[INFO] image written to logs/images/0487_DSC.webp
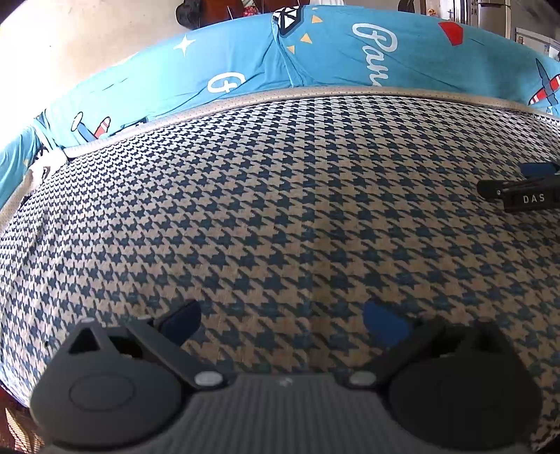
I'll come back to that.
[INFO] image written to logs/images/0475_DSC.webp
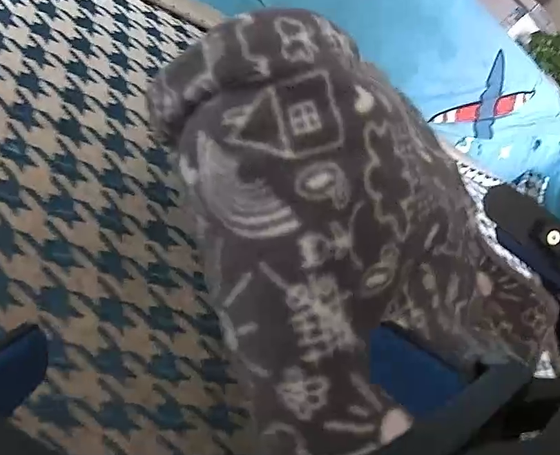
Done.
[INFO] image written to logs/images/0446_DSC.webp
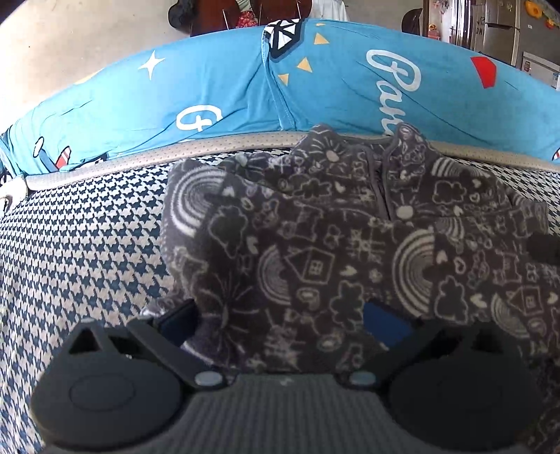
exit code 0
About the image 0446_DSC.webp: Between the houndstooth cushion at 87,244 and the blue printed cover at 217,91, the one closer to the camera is the houndstooth cushion.
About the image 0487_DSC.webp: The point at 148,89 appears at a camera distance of 30 centimetres.
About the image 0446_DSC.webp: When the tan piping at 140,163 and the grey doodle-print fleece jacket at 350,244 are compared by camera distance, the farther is the tan piping.
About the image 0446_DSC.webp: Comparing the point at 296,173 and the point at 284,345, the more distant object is the point at 296,173.
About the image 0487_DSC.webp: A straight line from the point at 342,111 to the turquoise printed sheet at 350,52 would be 10 centimetres long.
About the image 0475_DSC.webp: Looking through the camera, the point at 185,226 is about 26 centimetres away.
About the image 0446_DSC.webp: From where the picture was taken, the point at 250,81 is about 31 centimetres away.
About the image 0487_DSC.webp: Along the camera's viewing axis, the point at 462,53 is 29 centimetres out.
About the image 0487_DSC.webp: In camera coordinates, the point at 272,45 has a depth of 29 centimetres.
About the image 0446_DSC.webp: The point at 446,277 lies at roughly 17 centimetres from the camera.
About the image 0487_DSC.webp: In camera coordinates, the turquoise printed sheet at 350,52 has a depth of 30 centimetres.
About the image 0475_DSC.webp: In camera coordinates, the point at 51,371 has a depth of 17 centimetres.
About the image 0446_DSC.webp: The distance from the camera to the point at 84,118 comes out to 34 centimetres.
